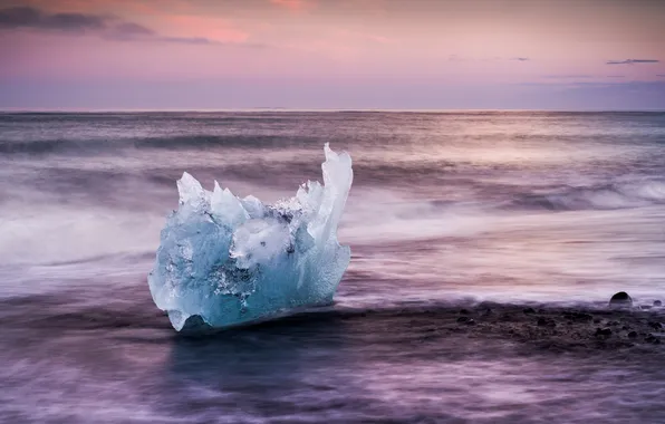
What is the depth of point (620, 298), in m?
7.934
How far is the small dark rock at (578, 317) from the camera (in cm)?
740.2
